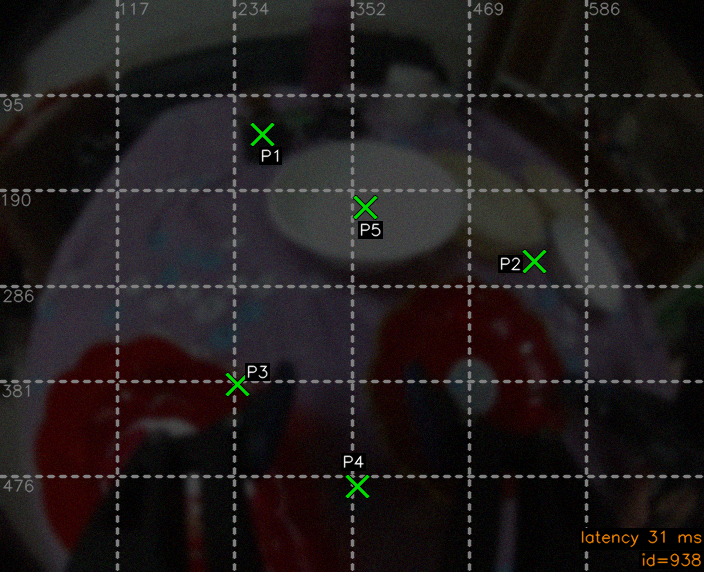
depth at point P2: 26.1 centimetres
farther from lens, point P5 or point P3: point P5
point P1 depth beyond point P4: 12.8 centimetres
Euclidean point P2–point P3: 31.6 centimetres
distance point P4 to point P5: 23.4 centimetres
